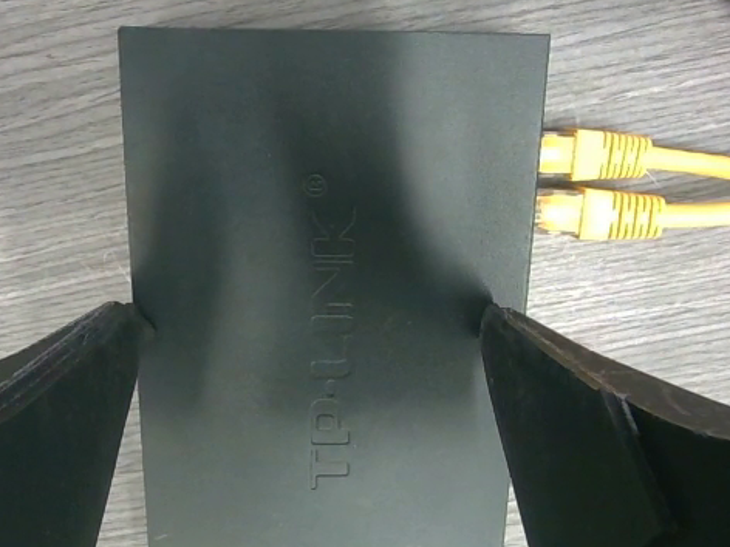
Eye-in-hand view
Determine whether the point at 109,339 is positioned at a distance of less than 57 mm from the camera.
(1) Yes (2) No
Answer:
(2) No
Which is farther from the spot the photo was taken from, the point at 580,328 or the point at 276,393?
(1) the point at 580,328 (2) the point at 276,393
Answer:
(1) the point at 580,328
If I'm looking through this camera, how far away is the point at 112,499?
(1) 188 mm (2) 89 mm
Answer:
(1) 188 mm
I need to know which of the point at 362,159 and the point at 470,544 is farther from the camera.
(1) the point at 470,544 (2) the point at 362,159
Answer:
(1) the point at 470,544
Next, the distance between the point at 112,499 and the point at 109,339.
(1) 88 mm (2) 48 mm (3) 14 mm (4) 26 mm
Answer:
(1) 88 mm
